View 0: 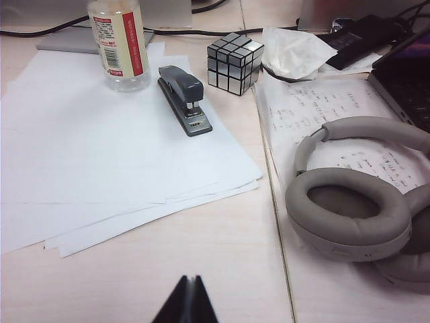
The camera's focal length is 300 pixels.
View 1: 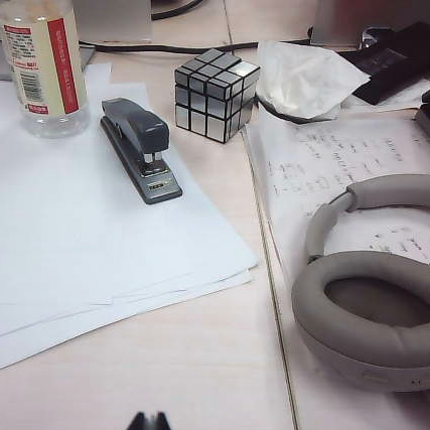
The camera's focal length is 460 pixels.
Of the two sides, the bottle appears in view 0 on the left.
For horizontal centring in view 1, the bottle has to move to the right.
